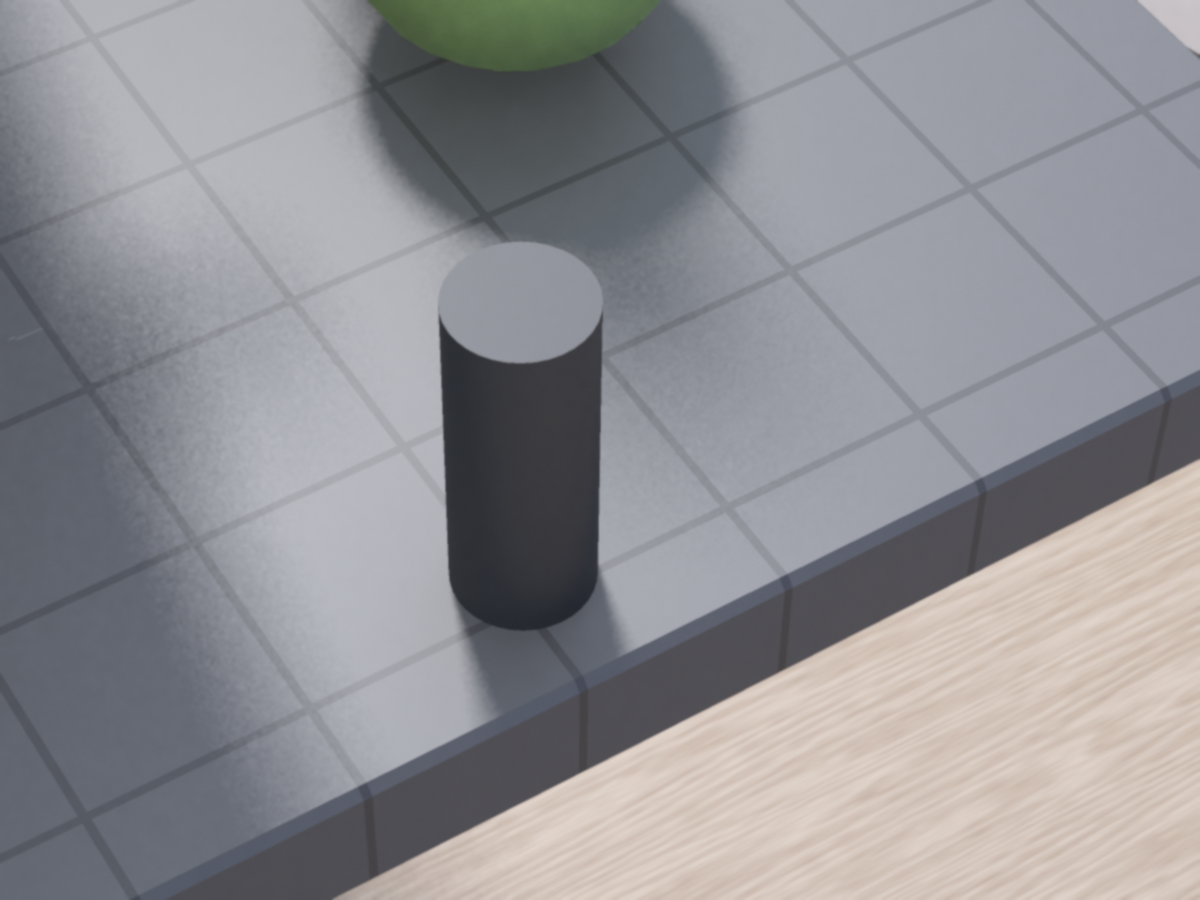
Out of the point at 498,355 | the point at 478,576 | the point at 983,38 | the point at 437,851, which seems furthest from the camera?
the point at 437,851

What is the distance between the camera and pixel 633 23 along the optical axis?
2.225 ft

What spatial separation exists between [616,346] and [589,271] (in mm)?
90

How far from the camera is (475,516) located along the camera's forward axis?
58.1 cm

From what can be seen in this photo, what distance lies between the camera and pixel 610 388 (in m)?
0.641

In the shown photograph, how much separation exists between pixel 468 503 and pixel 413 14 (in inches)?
5.19

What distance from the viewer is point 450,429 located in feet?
1.871

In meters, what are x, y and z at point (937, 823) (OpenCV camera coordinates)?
(0.146, 0.162, 1.416)

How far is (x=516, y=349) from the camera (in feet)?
1.798

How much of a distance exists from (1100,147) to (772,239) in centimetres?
7.5

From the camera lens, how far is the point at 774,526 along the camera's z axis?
61.9cm

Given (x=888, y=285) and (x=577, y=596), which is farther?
(x=888, y=285)

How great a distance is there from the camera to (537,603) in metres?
0.597

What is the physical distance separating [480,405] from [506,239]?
116 mm

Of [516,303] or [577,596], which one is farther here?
[577,596]

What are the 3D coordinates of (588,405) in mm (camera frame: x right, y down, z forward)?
(-2, -8, 564)

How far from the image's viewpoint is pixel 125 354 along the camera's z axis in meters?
0.646
